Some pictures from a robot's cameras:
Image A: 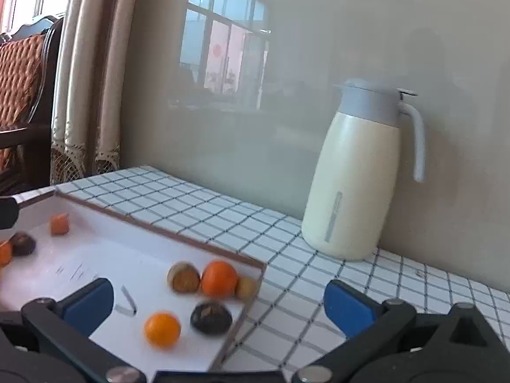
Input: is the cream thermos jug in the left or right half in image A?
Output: right
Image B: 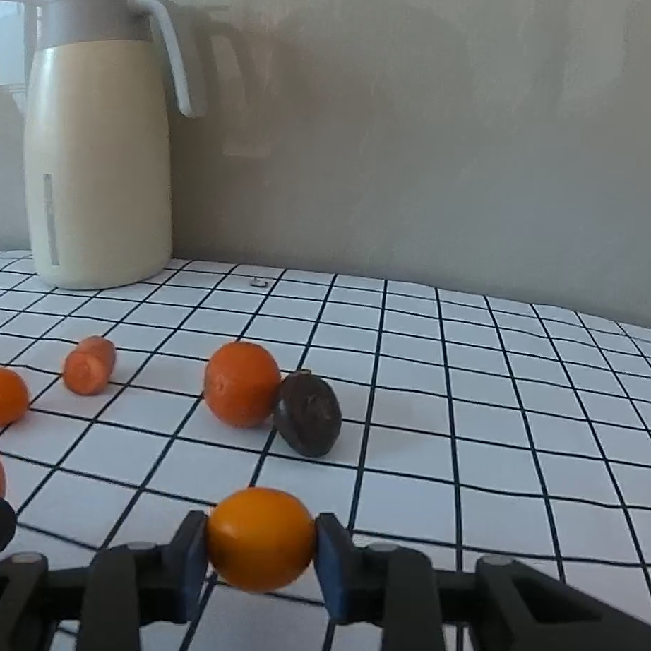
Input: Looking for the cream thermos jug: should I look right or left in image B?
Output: left
